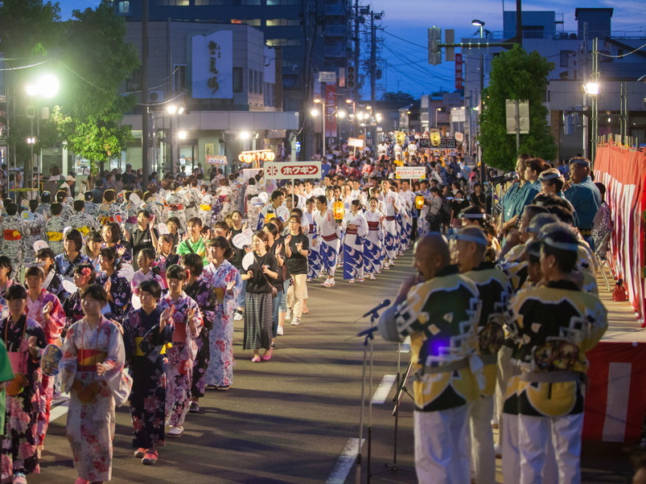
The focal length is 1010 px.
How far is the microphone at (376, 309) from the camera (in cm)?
670.7
